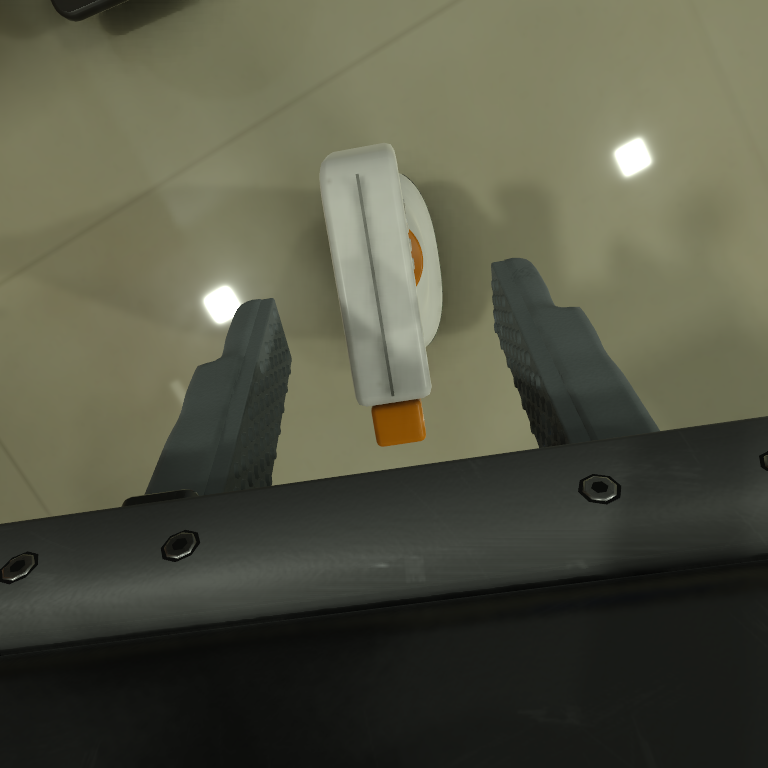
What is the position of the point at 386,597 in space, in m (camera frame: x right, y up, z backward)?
(0.000, -0.022, -0.064)

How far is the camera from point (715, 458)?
71mm

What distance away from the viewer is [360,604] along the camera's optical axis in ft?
0.211

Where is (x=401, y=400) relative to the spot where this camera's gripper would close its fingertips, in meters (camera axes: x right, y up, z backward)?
(0.005, -0.024, -0.025)

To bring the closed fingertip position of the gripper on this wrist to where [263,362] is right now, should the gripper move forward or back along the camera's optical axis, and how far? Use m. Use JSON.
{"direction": "back", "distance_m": 0.027}

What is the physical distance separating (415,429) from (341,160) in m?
0.085

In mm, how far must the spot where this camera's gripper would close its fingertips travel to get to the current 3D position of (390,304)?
20

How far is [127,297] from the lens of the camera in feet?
1.493

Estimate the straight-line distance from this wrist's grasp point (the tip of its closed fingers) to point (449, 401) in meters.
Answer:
0.303

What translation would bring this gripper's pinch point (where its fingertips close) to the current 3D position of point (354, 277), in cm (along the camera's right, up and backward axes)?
(-1.0, 1.3, -1.9)

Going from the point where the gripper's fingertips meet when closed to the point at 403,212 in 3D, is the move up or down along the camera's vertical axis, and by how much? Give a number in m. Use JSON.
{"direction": "up", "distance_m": 0.032}

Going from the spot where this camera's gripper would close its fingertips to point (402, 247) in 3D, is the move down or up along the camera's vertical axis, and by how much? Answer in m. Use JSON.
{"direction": "up", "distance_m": 0.021}

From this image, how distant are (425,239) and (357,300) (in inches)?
5.65

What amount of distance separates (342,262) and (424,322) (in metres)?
0.142

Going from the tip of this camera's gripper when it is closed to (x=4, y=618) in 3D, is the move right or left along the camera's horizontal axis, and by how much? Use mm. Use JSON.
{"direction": "left", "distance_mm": 44}

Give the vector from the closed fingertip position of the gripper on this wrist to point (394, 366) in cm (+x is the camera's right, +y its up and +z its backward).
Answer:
(0.2, -1.4, -2.2)

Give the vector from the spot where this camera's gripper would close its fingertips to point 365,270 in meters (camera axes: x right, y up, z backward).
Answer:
(-0.006, 0.015, -0.018)

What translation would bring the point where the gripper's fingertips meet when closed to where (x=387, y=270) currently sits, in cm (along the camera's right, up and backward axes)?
(0.0, 1.5, -1.8)

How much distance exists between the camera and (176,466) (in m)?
0.106

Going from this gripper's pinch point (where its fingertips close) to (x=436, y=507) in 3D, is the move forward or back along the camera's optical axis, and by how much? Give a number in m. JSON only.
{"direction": "back", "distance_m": 0.091}
